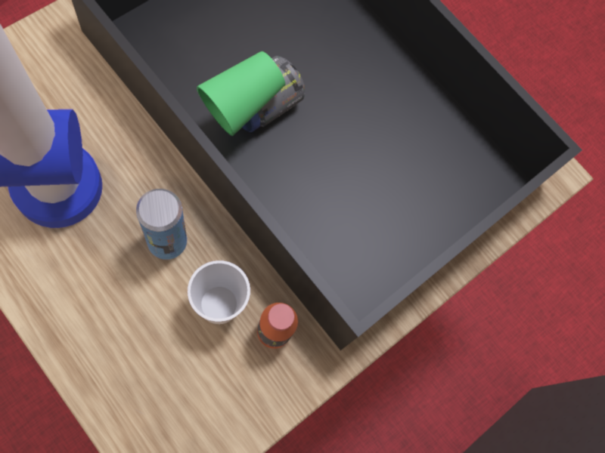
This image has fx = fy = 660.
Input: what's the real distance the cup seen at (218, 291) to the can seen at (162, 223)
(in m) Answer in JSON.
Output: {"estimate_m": 0.154}
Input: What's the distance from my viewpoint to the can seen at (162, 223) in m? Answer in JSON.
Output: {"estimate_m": 0.769}
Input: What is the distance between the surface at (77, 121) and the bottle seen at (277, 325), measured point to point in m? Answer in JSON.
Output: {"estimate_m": 0.346}
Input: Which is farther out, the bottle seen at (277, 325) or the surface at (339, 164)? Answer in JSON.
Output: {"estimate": "surface at (339, 164)"}
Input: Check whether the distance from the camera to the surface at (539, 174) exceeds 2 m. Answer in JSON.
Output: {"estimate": false}
